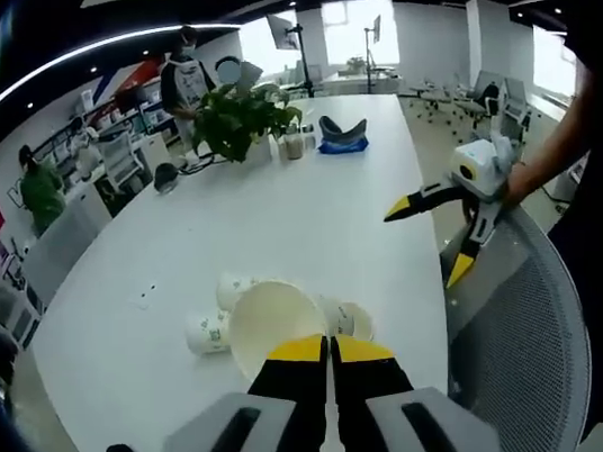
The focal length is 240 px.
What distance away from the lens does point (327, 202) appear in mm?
595

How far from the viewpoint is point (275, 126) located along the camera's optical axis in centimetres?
78.0

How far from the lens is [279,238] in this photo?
0.525 metres

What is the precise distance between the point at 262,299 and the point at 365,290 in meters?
0.286

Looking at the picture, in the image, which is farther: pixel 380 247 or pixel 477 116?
pixel 477 116

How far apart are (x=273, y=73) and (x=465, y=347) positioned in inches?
232.64

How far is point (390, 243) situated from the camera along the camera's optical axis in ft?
1.471

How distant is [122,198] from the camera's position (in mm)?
2368

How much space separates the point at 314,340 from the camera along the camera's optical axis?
105 mm

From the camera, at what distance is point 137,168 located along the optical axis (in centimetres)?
236.0

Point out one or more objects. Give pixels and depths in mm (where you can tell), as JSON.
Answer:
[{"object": "grey mesh chair", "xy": [523, 346]}, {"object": "potted plant", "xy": [240, 116], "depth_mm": 688}]

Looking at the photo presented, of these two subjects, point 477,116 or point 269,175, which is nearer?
point 269,175

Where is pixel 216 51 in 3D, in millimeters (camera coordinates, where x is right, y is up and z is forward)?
(-2358, 4500, 4704)

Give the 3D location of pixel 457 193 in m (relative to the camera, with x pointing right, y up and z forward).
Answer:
(0.228, 0.047, 0.295)

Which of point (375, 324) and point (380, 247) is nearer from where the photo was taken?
point (375, 324)

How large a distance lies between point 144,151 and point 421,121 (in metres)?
4.051

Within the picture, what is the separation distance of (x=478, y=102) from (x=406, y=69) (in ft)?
7.966

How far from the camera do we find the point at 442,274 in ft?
1.273
